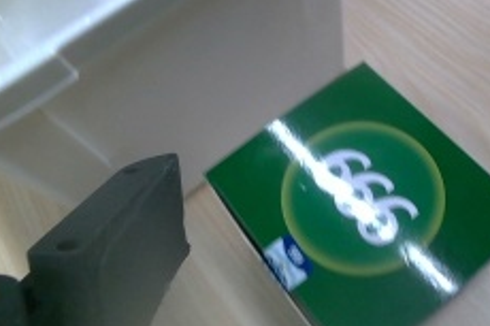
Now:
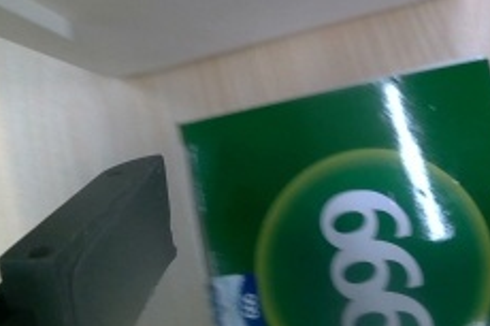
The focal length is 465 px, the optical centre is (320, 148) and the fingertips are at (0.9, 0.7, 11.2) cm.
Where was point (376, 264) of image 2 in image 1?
[362, 189]
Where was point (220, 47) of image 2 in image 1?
[201, 173]
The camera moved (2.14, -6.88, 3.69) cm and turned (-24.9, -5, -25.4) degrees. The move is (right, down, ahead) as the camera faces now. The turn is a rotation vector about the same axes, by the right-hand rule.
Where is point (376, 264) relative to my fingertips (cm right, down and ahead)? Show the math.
Match in image 1: (362, 189)
Lens distortion: small
Corrected for the turn = (362, 189) rotated by (24.9, 5, 25.4) degrees = (429, 11)
Shift in y = 11 - 264 = -253 px
Pixels from centre = 11 - 148 = -137 px
Depth = (focal length * move down - pixels from centre * move ahead) / shift = (465 * (-6.88) - (-137) * 3.69) / (-253) = (-3199.2 - (-505.53)) / (-253) = -2693.67 / (-253) = 10.6 cm
Right of the camera = (x - centre x) * depth / focal length = (376 - 320) * 10.6 / 465 = 1.3 cm
Down from the camera = (y - centre y) * depth / focal length = (264 - 148) * 10.6 / 465 = 2.6 cm
Offset = (right, down, depth) - fingertips = (1.3, 2.6, 10.6) - (0.9, 0.7, 11.2) = (0.4, 1.9, -0.6) cm
If I closed now, would that point be between the fingertips? maybe
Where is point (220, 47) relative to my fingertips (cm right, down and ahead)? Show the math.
Match in image 1: (201, 173)
Lens distortion: small
Corrected for the turn = (201, 173) rotated by (24.9, 5, 25.4) degrees = (281, -81)
Shift in y = -81 - 47 = -128 px
Pixels from centre = -81 - 148 = -229 px
Depth = (focal length * move down - pixels from centre * move ahead) / shift = (465 * (-6.88) - (-229) * 3.69) / (-128) = (-3199.2 - (-845.01)) / (-128) = -2354.19 / (-128) = 18.4 cm
Right of the camera = (x - centre x) * depth / focal length = (220 - 320) * 18.4 / 465 = -4.0 cm
Down from the camera = (y - centre y) * depth / focal length = (47 - 148) * 18.4 / 465 = -4.0 cm
Offset = (right, down, depth) - fingertips = (-4.0, -4.0, 18.4) - (0.9, 0.7, 11.2) = (-4.9, -4.7, 7.2) cm
If I closed now, would that point be between the fingertips? no
